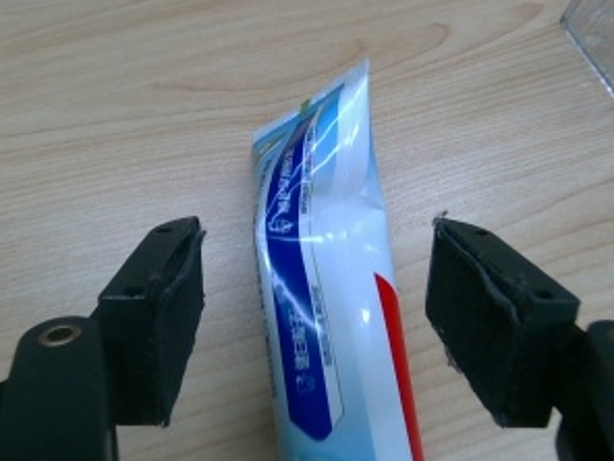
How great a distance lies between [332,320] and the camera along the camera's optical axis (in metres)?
0.129

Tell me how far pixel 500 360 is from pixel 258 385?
93 mm

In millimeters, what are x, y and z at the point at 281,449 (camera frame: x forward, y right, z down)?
(121, -7, 59)

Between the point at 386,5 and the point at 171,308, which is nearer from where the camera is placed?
the point at 171,308

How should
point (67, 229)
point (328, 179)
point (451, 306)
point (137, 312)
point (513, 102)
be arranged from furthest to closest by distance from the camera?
1. point (513, 102)
2. point (67, 229)
3. point (328, 179)
4. point (451, 306)
5. point (137, 312)

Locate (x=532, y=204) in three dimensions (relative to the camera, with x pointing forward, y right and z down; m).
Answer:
(0.186, 0.089, -0.010)

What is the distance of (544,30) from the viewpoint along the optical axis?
0.222 meters

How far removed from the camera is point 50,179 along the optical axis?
0.174 metres

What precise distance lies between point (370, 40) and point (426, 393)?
156 mm

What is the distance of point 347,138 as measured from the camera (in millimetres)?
148

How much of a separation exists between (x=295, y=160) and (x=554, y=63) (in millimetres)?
147

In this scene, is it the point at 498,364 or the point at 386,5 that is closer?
the point at 498,364

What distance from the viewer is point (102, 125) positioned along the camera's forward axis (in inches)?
7.27

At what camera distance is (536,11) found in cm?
22.7

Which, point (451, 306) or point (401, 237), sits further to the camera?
point (401, 237)

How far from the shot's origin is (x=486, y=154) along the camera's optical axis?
0.193 meters

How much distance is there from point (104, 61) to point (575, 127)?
21.1cm

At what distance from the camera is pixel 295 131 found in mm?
159

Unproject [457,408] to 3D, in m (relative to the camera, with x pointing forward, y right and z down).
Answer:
(0.154, 0.050, 0.059)

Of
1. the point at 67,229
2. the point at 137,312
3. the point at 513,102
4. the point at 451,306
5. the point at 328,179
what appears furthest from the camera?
the point at 513,102

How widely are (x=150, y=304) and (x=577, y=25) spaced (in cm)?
23.2

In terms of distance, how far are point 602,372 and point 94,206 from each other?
16.6 cm

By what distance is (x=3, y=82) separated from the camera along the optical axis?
18.9cm
